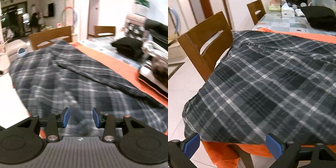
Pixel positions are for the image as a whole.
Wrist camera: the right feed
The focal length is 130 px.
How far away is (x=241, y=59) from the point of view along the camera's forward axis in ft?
1.159

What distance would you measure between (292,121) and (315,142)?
0.055 m

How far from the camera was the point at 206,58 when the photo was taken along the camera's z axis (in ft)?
1.721

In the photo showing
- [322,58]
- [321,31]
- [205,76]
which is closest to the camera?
[322,58]

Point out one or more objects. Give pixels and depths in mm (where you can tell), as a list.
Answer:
- tabletop [282,22]: 756 mm
- orange cloth [325,40]
- plaid garment [280,89]: 270 mm

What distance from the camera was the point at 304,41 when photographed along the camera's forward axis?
439 millimetres

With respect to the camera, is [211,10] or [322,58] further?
[211,10]

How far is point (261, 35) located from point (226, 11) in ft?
10.670

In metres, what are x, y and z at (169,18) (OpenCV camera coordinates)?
(-1.671, -1.492, 2.245)

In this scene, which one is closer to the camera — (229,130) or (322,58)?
(229,130)

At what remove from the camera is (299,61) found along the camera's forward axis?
12.64 inches

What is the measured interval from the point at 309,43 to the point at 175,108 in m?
1.543

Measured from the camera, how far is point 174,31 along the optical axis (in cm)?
244.6

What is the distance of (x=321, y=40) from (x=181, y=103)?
1546 mm

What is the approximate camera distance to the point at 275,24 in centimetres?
72.1

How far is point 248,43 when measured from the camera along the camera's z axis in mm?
439

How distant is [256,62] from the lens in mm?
338

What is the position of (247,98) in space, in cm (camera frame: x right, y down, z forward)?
(-0.8, 2.8, 25.8)
